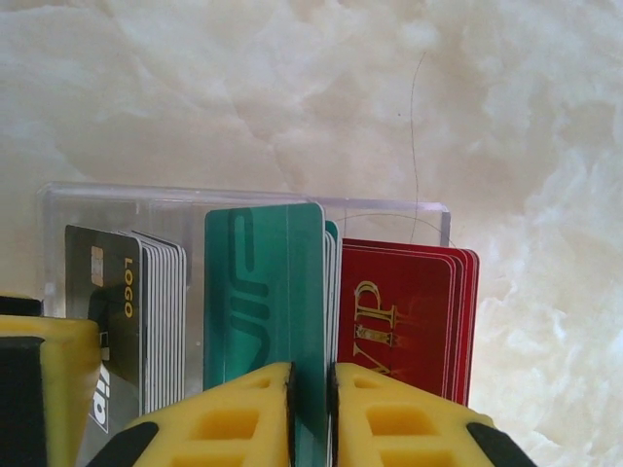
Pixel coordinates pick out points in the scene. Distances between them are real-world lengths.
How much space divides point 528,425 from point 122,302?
0.210 metres

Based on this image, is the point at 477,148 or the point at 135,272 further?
the point at 477,148

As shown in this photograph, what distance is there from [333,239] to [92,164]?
0.318 feet

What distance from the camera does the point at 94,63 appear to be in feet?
0.428

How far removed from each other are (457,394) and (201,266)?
3.86 inches

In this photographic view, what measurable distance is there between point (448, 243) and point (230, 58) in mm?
121

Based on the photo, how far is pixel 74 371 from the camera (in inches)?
3.26

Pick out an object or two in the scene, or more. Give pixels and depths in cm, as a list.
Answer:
- thin teal plastic credit card [263,292]: 9.8 cm

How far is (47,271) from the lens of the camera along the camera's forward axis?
133 millimetres

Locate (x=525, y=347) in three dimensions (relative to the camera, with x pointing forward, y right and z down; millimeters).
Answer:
(195, 109, 56)

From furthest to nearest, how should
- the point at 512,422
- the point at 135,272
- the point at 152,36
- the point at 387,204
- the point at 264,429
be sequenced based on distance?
1. the point at 512,422
2. the point at 387,204
3. the point at 152,36
4. the point at 135,272
5. the point at 264,429

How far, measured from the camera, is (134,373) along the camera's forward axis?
94mm

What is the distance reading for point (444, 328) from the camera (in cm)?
9.2

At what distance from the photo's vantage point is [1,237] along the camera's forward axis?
12.8 centimetres

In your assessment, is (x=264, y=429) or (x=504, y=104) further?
(x=504, y=104)

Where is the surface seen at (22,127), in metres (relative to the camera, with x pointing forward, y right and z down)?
(0.127, -0.097, -0.037)

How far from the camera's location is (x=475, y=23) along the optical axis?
0.169 meters

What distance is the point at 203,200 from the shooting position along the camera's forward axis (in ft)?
0.475
